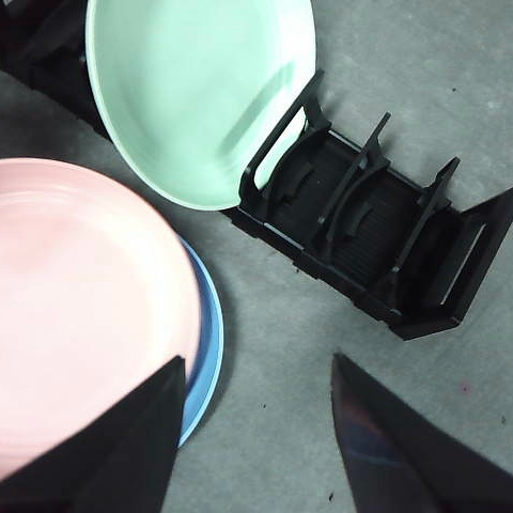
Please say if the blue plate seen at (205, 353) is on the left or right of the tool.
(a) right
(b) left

(b)

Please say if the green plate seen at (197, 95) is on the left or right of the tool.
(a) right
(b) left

(b)

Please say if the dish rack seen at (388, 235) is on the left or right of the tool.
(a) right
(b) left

(a)

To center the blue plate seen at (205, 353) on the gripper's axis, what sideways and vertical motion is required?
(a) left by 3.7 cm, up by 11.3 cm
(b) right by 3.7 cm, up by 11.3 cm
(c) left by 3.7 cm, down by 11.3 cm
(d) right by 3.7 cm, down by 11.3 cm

(c)

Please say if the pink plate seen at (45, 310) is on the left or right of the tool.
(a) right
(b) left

(b)

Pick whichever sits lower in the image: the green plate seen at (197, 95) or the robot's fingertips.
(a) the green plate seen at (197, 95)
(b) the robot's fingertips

(b)

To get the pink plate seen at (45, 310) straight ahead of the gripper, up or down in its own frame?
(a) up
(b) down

(b)

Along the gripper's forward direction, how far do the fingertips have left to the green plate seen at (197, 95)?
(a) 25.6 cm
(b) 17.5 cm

(a)

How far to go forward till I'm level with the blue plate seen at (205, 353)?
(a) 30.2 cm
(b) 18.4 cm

(b)

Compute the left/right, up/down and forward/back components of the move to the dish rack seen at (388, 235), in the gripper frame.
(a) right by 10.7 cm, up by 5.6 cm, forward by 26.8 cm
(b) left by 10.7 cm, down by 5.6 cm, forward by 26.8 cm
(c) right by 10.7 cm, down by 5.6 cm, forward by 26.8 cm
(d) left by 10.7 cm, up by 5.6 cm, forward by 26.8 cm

(c)

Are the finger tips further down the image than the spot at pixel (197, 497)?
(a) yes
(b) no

(b)

